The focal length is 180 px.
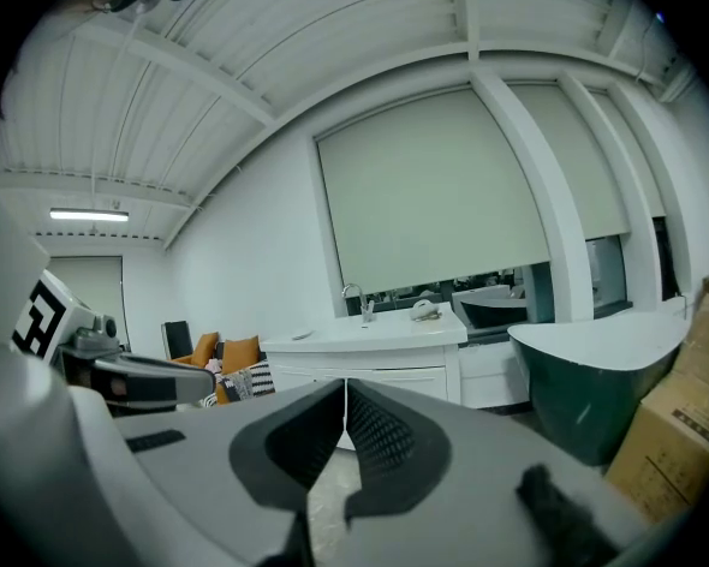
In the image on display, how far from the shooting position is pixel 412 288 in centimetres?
135.3

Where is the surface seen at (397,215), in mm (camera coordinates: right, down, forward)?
(327, -518, 1332)

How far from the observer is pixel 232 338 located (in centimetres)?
191.5

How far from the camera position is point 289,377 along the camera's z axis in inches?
35.53

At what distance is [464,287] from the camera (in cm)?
144.3

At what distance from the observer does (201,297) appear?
2.269 meters

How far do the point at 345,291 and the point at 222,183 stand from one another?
98.23 inches

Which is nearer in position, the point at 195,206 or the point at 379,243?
the point at 379,243

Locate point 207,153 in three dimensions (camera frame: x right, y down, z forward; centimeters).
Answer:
(-177.1, -163.0, 156.4)

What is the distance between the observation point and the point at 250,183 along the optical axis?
175.8 cm

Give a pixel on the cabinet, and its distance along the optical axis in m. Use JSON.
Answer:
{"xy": [373, 339], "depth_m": 0.680}

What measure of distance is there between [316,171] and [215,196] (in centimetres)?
178.0

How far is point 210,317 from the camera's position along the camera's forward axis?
84.61 inches

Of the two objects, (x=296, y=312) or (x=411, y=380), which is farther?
(x=296, y=312)

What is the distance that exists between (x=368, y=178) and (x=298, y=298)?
1.168 meters

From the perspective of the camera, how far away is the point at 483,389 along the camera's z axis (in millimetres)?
920

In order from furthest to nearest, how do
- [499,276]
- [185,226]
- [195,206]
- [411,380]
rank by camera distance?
[185,226] > [195,206] > [499,276] > [411,380]

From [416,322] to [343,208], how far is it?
112.0 cm
